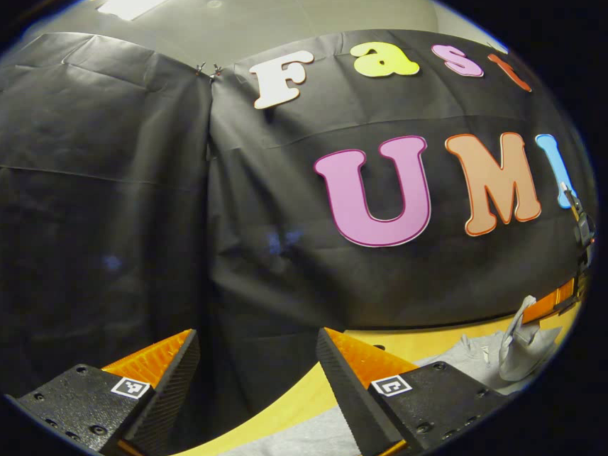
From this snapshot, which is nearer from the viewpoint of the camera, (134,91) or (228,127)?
(134,91)

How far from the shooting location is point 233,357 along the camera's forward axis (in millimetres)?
649

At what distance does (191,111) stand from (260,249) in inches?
24.41

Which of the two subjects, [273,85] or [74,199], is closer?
[74,199]

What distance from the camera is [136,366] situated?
0.226 ft

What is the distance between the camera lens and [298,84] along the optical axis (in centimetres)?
67.6

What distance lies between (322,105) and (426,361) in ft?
2.841

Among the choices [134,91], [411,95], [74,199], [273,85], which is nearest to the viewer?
[74,199]

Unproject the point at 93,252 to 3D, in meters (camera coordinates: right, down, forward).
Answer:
(-0.410, 0.054, 0.302)

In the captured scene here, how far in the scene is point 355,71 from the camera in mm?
604

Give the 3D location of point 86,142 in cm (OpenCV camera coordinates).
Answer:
(-46.5, -23.0, 29.3)

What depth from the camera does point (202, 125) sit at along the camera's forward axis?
70.1 centimetres

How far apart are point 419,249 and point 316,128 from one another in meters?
0.503

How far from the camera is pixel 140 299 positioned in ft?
1.258

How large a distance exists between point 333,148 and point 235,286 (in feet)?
1.860

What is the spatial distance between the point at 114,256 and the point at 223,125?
0.645m

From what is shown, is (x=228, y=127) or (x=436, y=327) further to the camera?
(x=228, y=127)

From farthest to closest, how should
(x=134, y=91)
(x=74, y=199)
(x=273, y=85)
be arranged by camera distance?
(x=273, y=85)
(x=134, y=91)
(x=74, y=199)

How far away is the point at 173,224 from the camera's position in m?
0.529

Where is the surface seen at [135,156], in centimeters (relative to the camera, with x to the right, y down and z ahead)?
(-40.8, -21.1, 42.3)

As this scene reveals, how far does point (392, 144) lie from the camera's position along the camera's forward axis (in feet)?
1.838

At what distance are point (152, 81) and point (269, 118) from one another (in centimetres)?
44.4

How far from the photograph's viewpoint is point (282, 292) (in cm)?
68.7
